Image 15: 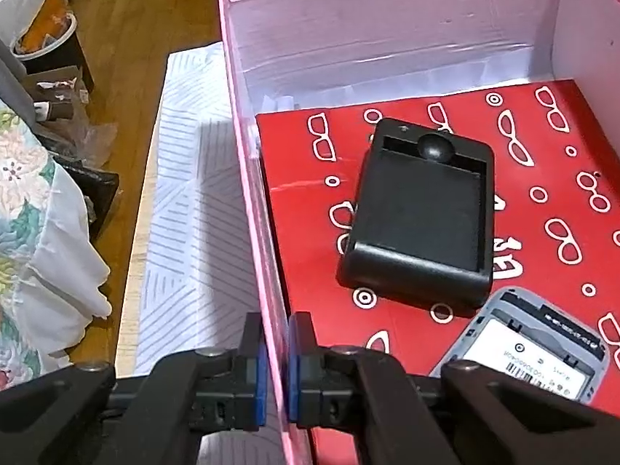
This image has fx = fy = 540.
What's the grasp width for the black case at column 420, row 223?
6.1 cm
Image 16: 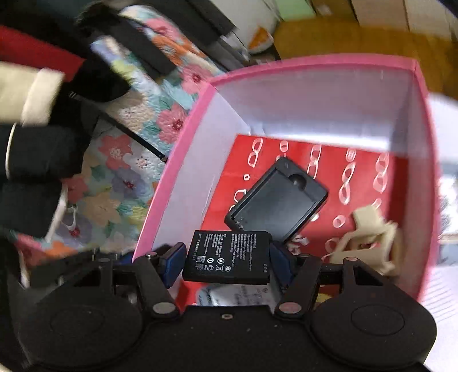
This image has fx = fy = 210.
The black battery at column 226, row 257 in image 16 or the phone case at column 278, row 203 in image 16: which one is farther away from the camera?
the phone case
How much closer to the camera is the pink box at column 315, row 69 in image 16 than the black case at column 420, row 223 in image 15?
8.4 cm
